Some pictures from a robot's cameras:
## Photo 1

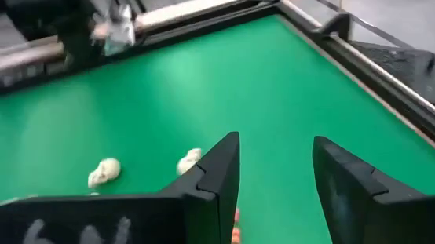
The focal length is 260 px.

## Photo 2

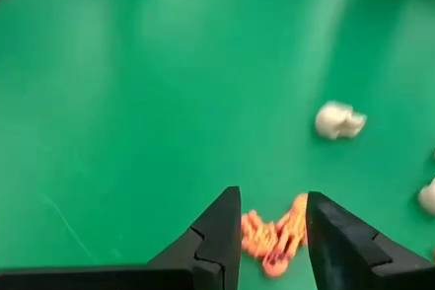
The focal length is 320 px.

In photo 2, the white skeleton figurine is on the right.
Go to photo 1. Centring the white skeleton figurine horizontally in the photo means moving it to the right.
